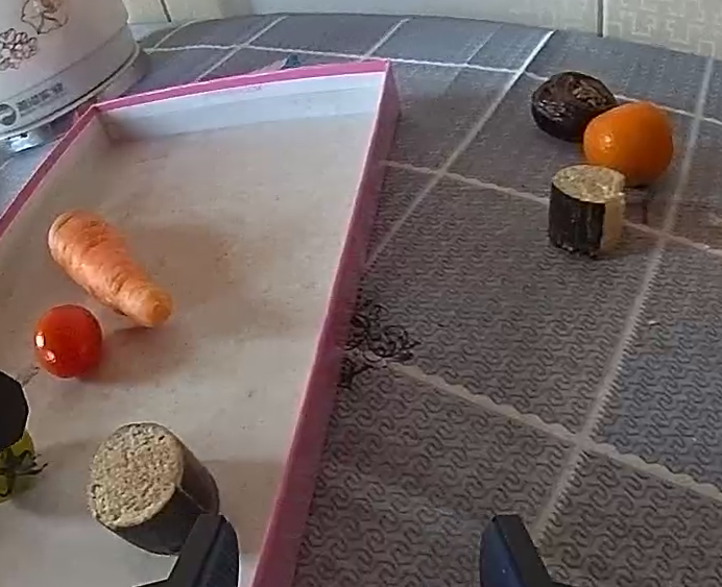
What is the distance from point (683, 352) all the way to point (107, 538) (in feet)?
0.66

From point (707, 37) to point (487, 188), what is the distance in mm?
209

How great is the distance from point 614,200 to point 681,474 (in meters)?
0.10

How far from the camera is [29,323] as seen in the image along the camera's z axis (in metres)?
0.27

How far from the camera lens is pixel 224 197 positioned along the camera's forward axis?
0.999 feet

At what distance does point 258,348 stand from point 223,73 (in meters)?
0.26

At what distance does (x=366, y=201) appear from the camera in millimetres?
251

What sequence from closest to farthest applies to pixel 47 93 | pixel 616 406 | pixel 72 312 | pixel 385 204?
pixel 616 406
pixel 72 312
pixel 385 204
pixel 47 93

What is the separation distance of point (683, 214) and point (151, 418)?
22.7 centimetres

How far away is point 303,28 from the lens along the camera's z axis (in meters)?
0.45

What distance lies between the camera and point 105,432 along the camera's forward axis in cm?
21.7

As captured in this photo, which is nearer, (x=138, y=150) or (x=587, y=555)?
(x=587, y=555)

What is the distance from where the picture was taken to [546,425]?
0.19 m

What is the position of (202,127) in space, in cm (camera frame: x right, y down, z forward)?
(-9.1, -9.8, 35.7)

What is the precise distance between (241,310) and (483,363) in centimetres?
9.7

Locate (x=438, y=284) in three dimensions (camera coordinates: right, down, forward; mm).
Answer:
(29, -4, 240)

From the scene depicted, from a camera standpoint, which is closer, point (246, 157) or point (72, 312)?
point (72, 312)

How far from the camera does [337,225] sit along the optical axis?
272 mm

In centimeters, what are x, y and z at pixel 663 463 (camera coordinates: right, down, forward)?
(9.1, 4.9, 17.3)

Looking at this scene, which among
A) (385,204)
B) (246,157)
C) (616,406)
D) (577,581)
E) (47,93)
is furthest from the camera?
(47,93)

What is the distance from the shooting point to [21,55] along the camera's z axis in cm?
36.9

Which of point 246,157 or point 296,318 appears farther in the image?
point 246,157

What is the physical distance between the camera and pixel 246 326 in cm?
24.1
